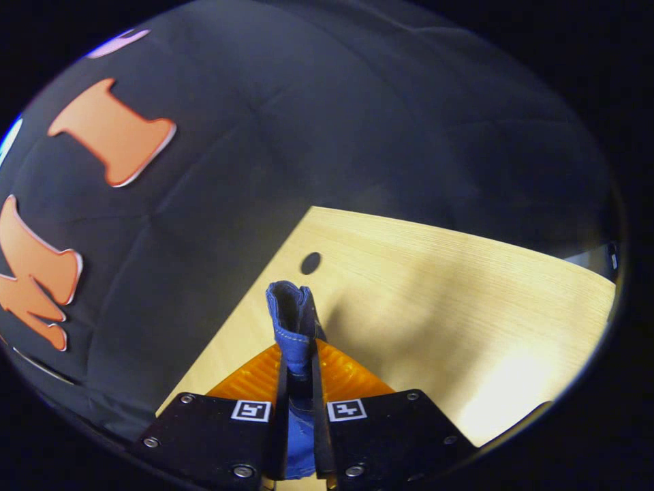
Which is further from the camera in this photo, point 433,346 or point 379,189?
point 379,189

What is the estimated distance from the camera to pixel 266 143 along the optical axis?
0.44 metres

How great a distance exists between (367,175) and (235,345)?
59.1 cm

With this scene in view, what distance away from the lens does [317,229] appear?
51.2cm

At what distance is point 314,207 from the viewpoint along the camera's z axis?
595 millimetres

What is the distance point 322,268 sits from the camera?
41.4 cm

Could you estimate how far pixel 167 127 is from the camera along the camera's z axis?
11.06 inches

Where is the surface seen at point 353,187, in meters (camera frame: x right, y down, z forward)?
(0.079, -0.183, 0.592)

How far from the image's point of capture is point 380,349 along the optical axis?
239 mm

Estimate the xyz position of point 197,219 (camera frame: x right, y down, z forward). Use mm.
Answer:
(-272, -66, 402)

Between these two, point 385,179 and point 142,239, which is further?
point 385,179

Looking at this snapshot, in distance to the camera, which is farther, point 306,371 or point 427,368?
point 427,368

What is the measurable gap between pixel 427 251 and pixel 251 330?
1.283 ft

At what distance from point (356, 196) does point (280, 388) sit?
0.59 metres

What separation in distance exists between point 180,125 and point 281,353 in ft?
1.56

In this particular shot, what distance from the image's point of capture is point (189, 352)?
449 millimetres

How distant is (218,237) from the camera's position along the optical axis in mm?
444

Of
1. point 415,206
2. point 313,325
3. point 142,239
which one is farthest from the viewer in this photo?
point 415,206

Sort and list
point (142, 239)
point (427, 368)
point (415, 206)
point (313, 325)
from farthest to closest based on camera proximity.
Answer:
point (415, 206) > point (142, 239) > point (427, 368) > point (313, 325)

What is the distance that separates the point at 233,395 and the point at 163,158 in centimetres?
46.0

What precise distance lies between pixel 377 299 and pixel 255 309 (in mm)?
303

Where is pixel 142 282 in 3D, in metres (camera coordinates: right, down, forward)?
(-0.402, 0.093, 0.346)

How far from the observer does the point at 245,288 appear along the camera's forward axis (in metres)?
0.53
